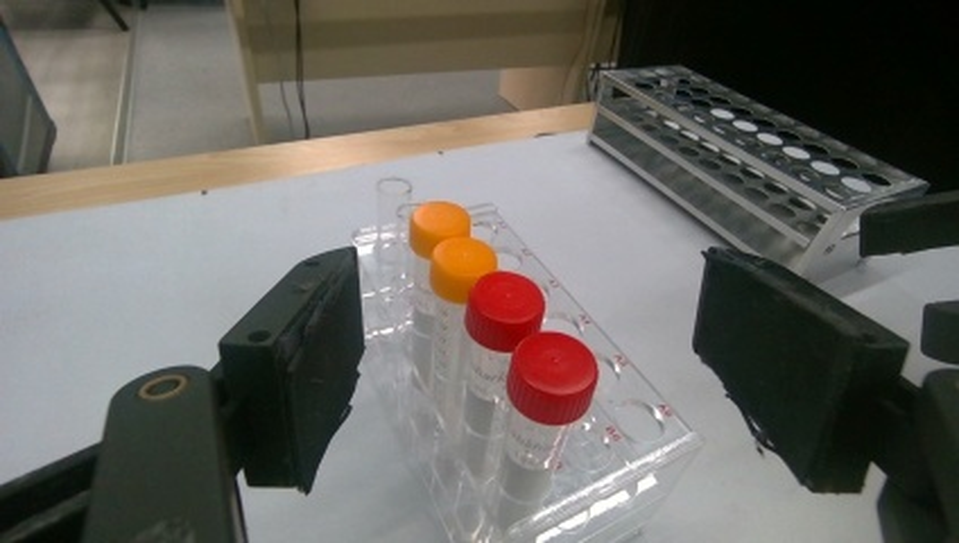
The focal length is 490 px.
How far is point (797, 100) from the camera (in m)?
1.090
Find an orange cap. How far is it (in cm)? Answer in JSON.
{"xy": [464, 256], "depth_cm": 14.9}
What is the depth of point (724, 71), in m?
1.250
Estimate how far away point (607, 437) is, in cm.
16.4
